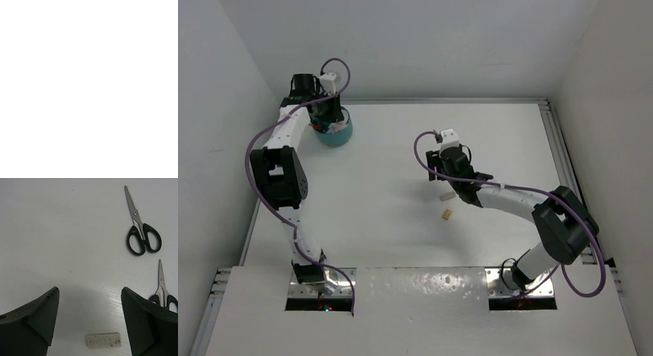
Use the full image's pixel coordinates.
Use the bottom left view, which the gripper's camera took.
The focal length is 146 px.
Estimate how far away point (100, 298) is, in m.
0.257
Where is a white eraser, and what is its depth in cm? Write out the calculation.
Location: (104, 340)
Opposite edges: (87, 341), (121, 339)
Size in the image = √((121 − 87)² + (341 − 339)²) = 34 px
Real size ≈ 5.5 cm
Depth = focal length × real size ÷ size in the image = 146 × 5.5 ÷ 34 = 23.6 cm
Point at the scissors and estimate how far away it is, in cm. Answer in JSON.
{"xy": [142, 237], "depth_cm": 27.5}
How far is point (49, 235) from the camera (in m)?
0.286
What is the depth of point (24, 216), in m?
0.298
